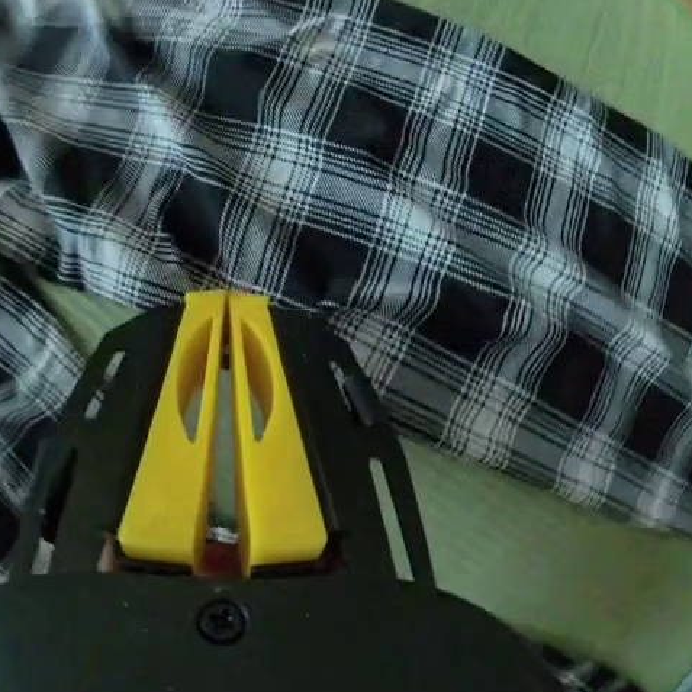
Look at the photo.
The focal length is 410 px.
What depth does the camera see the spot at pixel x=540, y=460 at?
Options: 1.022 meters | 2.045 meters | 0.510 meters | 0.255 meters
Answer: 0.255 meters
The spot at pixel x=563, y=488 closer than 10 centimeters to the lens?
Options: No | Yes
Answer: No
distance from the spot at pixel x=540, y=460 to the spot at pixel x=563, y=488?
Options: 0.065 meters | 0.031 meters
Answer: 0.031 meters
